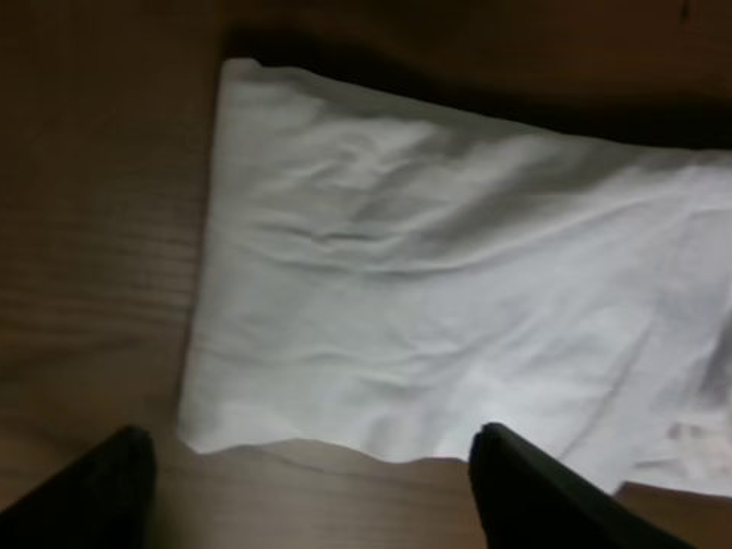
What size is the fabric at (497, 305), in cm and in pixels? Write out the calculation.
True span ≈ 20.1 cm
Edges: (204, 252), (717, 345)
Span in pixels = √((717 − 204)² + (345 − 252)²) = 521 px
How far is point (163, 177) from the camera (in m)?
0.185
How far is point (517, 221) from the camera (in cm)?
16.2
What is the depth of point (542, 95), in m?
0.183
